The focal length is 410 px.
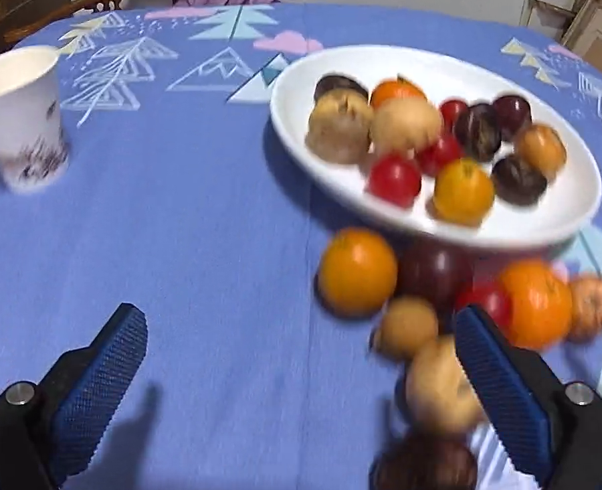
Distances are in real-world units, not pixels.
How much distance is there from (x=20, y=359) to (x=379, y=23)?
1.772 ft

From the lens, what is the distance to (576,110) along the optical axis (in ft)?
1.31

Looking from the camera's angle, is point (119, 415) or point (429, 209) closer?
point (119, 415)

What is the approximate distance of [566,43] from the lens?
1.20 m

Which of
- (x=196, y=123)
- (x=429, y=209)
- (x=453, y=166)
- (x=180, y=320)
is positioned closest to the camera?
(x=180, y=320)

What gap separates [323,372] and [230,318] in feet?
0.17

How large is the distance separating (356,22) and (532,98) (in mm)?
267

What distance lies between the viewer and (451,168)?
0.22 metres

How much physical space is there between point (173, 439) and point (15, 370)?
0.09 metres

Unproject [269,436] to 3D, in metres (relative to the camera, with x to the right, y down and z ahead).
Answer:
(-0.013, 0.081, 0.160)

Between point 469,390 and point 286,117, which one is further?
point 286,117

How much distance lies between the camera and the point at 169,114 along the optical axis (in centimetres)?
31.4

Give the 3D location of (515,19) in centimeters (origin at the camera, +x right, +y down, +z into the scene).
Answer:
(84.4, -85.0, 126.4)

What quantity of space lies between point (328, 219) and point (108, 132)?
19.0cm

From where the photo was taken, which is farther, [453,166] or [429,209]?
[429,209]

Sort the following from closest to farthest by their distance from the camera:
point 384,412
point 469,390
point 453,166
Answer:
point 469,390 → point 384,412 → point 453,166

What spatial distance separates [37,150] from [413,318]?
24.4 centimetres

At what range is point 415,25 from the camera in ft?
1.65

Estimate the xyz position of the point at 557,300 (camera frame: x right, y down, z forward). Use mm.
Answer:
(123, 30, 170)

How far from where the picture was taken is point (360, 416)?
6.65 inches

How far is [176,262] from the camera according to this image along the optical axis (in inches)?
8.50

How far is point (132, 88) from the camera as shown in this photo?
0.34 m

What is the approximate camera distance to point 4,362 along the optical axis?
15.9cm
